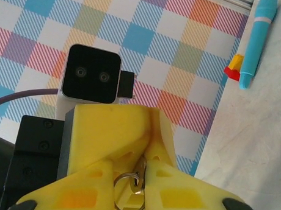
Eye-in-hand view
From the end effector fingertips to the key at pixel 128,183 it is 5 millimeters.
